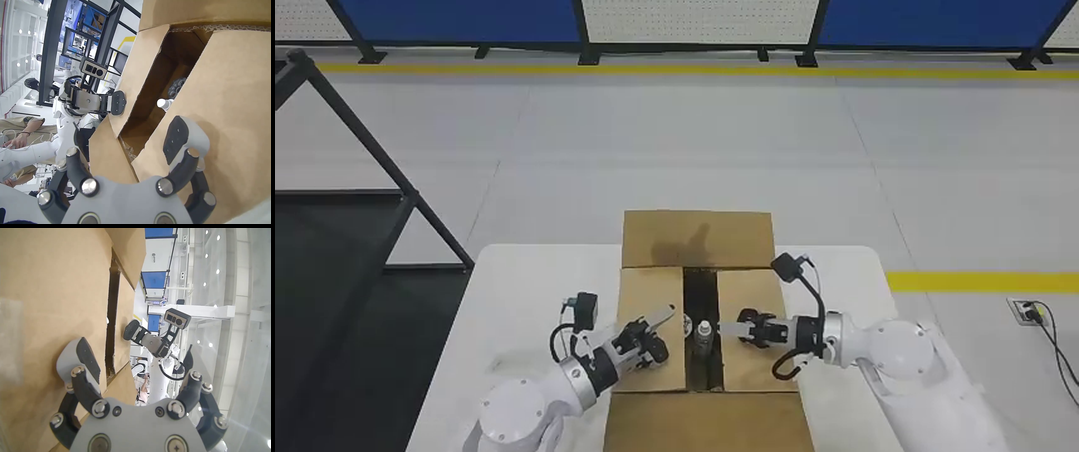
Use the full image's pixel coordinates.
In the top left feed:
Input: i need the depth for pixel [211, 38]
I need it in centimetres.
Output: It's 10.4 cm away.
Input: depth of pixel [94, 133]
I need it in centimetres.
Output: It's 34.0 cm away.
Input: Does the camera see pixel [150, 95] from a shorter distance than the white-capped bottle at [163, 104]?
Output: No.
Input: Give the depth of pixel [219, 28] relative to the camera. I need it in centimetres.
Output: The camera is 9.7 cm from pixel [219, 28].
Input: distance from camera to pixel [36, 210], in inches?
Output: The camera is 12.3 in from pixel [36, 210].
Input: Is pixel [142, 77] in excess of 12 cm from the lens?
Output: Yes.
